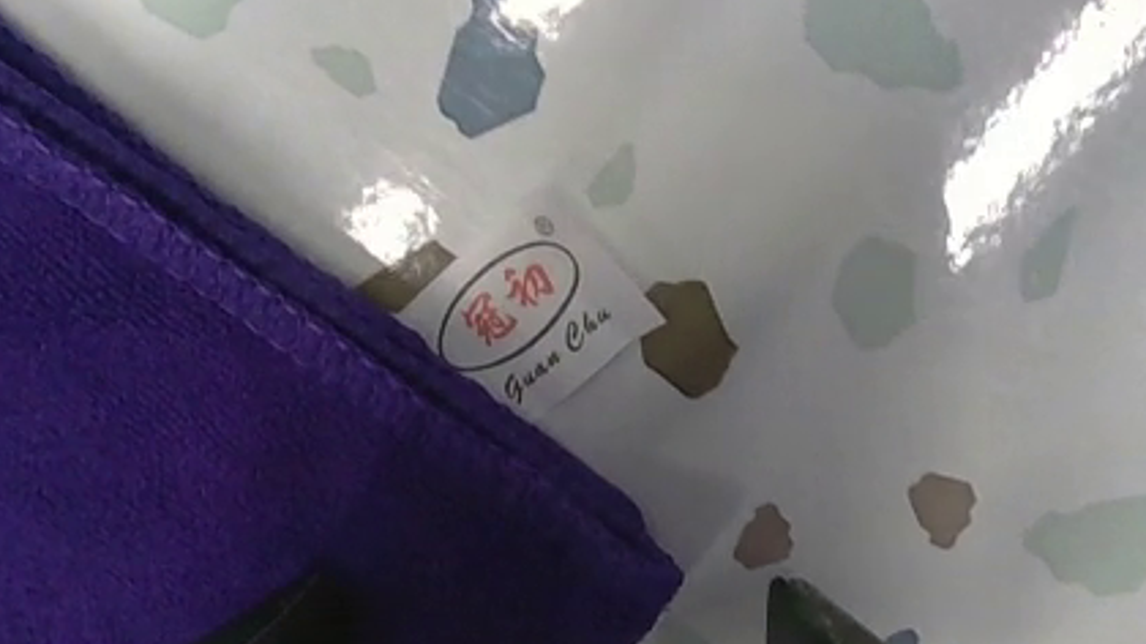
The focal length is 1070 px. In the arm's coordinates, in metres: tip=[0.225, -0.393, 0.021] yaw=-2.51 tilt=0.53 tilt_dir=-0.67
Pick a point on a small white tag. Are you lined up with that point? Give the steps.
Small white tag: pixel (533, 309)
Where the gripper would land: (550, 596)
Gap right in the picture ~ -0.003 m
Gap up in the picture ~ 0.040 m
Picture right, in the arm's axes = (cos(yaw), sin(yaw)) = (cos(-2.51), sin(-2.51)) = (-0.807, -0.590)
Picture up, in the arm's axes = (-sin(yaw), cos(yaw)) = (0.590, -0.807)
Move = gap right * picture right + gap up * picture up = -0.003 * (-0.807, -0.590) + 0.040 * (0.590, -0.807) = (0.026, -0.031) m
New position = tip + move = (0.225, -0.393) + (0.026, -0.031) = (0.251, -0.424) m
Length of the move = sqrt(0.026**2 + (-0.031)**2) = 0.040 m
Lined up (within 0.02 m)? 0.040 >= 0.02, so no
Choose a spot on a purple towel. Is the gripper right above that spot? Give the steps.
Purple towel: pixel (50, 413)
Where the gripper would land: (550, 596)
Gap right in the picture ~ -0.065 m
Gap up in the picture ~ 0.026 m
Picture right, in the arm's axes = (cos(yaw), sin(yaw)) = (cos(-2.51), sin(-2.51)) = (-0.807, -0.590)
Picture up, in the arm's axes = (-sin(yaw), cos(yaw)) = (0.590, -0.807)
Move = gap right * picture right + gap up * picture up = -0.065 * (-0.807, -0.590) + 0.026 * (0.590, -0.807) = (0.068, 0.017) m
New position = tip + move = (0.225, -0.393) + (0.068, 0.017) = (0.293, -0.376) m
Length of the move = sqrt(0.068**2 + 0.017**2) = 0.070 m
Lined up (within 0.02 m)? 0.070 >= 0.02, so no
